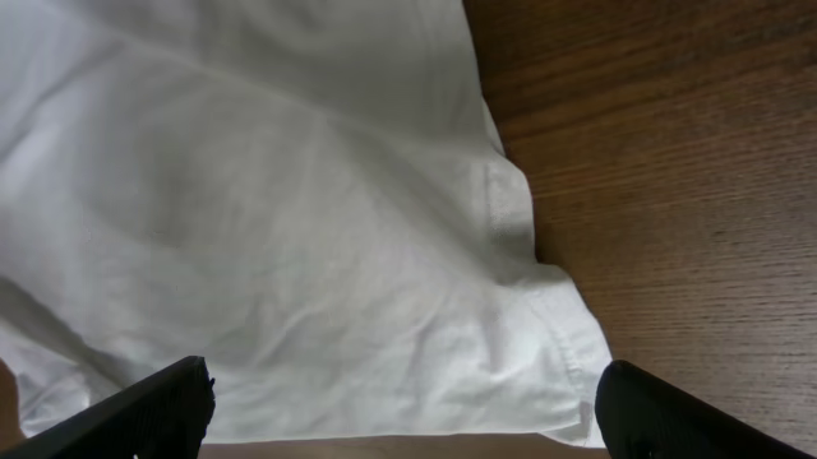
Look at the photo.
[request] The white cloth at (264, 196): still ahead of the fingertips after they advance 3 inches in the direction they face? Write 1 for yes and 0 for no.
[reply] 1
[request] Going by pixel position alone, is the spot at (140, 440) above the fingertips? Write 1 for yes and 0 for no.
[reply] 0
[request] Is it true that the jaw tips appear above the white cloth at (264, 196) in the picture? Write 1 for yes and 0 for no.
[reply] 0
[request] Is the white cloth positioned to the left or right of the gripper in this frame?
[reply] left
